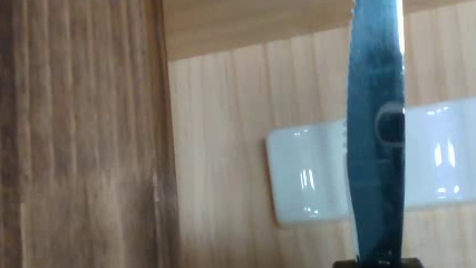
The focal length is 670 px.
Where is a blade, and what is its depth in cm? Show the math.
Pixel: (377, 84)
Edge pixels: (347, 115), (404, 115)
Apparent size = 404 − 347 = 57 px
Physical size ≈ 1.5 cm
Distance from the camera = focal length × physical size / apparent size = 670 × 1.5 / 57 = 17.6 cm
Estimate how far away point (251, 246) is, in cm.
31.4
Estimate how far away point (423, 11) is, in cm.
31.1
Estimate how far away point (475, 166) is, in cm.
28.3
